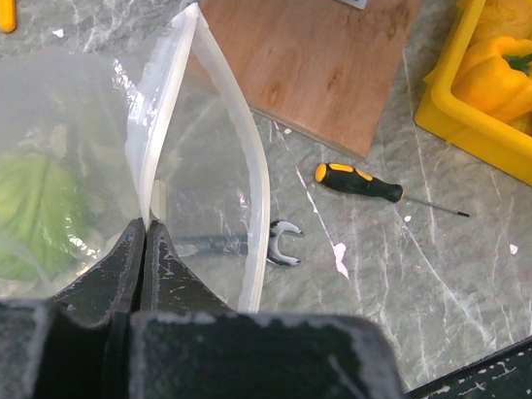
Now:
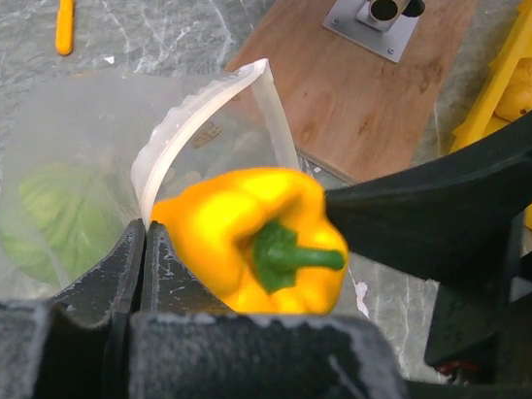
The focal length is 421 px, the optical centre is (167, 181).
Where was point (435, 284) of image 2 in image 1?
[412, 237]
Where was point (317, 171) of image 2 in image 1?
[288, 133]
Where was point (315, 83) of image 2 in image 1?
[279, 40]
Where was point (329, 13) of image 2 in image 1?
out of view
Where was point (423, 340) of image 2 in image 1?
[403, 294]
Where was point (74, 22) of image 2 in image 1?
out of view
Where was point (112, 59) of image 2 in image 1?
[61, 32]
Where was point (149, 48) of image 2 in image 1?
[99, 16]
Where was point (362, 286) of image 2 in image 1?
[340, 247]
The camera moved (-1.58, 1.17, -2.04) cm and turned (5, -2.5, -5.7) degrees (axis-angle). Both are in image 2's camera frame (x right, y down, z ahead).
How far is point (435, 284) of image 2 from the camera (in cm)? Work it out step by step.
In image 1: (412, 237)
Lens distortion: small
Without the rotation = (412, 237) rotated by (-5, 2.5, 5.7) degrees = (433, 303)
Parallax in y = 303 - 284 = 19 px
Pixels from centre = 303 - 181 = 122 px
Depth = (focal length * move down - pixels from centre * move ahead) / parallax = (421 * 1.17 - 122 * (-2.04)) / 19 = (492.57 - (-248.88)) / 19 = 741.45 / 19 = 39.0 cm
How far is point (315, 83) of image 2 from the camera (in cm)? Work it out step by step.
In image 1: (279, 40)
Lens distortion: small
Without the rotation = (279, 40) rotated by (-5, 2.5, 5.7) degrees = (308, 91)
Parallax in y = 91 - 83 = 8 px, too small to triangulate
Depth by eye ≈ 47.0 cm
